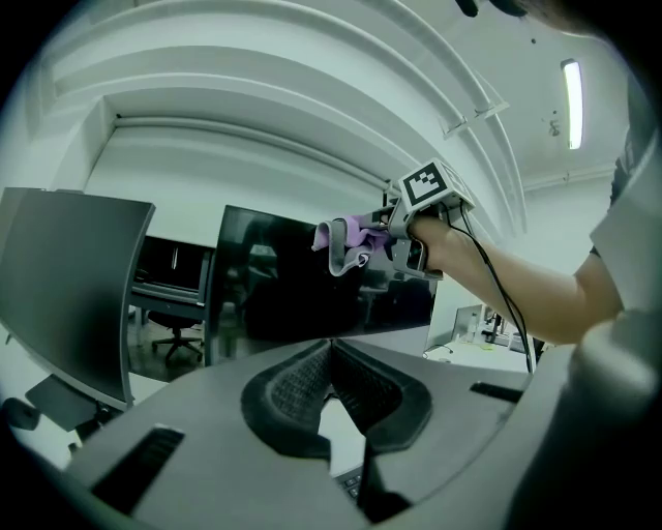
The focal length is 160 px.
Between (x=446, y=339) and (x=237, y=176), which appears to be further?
(x=446, y=339)

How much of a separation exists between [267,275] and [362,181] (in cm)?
91.5

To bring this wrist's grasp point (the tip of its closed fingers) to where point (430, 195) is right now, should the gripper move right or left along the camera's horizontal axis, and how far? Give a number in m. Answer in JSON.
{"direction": "right", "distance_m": 0.112}

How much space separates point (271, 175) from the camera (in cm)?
67.8

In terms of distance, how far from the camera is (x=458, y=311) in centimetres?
91.4

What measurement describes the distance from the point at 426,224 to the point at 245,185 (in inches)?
29.31

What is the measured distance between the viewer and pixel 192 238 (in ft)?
1.712

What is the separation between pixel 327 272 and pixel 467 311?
1284mm

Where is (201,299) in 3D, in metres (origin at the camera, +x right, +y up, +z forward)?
(-0.574, -0.164, 0.560)

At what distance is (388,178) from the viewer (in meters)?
0.947

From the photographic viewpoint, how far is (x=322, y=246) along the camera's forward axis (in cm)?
29.0

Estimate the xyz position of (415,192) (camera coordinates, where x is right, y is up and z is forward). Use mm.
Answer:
(110, 93, 182)

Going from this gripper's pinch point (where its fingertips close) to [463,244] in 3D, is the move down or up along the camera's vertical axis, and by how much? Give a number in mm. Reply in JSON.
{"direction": "up", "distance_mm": 75}

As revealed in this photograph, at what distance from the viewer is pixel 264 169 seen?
0.662 metres

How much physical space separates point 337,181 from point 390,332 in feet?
2.657

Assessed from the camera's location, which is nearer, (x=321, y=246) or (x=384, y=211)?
(x=384, y=211)

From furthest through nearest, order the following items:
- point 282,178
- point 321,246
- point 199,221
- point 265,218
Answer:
point 282,178 > point 199,221 > point 321,246 > point 265,218

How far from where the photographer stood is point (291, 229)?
0.895 feet

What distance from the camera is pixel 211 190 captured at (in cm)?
55.5

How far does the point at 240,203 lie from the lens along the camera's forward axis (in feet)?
2.018

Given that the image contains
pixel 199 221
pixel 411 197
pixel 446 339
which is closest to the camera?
pixel 411 197

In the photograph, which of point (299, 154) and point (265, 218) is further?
point (299, 154)

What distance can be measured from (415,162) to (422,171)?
3.201 feet

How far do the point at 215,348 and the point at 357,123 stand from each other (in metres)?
1.028

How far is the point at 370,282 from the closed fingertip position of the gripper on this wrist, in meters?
0.265

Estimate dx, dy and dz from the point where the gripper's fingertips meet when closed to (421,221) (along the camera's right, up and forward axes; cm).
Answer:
(11.5, 11.0, 8.4)

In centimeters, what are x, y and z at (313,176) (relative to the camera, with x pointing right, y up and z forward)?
(-9.7, 46.4, 77.8)
